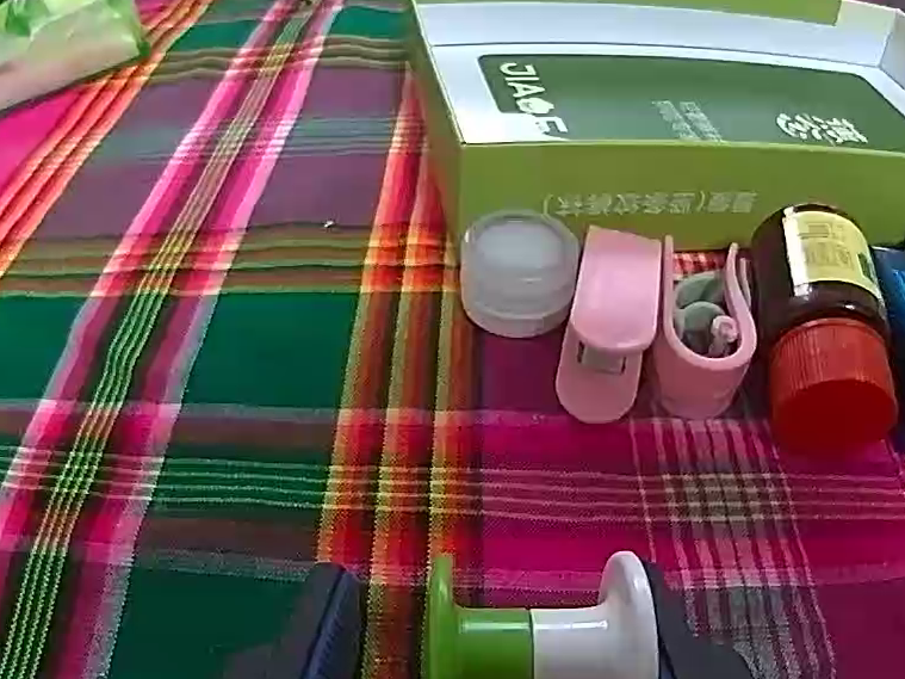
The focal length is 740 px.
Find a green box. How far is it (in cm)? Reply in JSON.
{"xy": [645, 103], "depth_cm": 24.9}
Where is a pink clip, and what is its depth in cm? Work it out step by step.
Location: (618, 286)
Opposite edges: (569, 319), (654, 337)
Size in the image = sqrt((654 - 569)**2 + (337 - 319)**2) = 87 px
Physical size ~ 1.7 cm
Depth = focal length * physical size / size in the image = 740 * 1.7 / 87 = 14.5 cm
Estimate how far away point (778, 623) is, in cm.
12.5
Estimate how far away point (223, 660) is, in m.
0.117
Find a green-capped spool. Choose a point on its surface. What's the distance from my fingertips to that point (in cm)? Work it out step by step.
Where the fingertips would meet: at (479, 586), depth ~ 13.1 cm
Green-capped spool: at (479, 653), depth ~ 9.8 cm
Ahead = object depth - fingertip depth = 9.8 - 13.1 = -3.3 cm
Right of the fingertips ~ 0.0 cm
Down from the fingertips ~ 0.1 cm
Distance = sqrt(ahead**2 + right**2 + down**2) = sqrt((-3.3)**2 + 0.0**2 + 0.1**2) = 3.3 cm
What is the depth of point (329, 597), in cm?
10.4
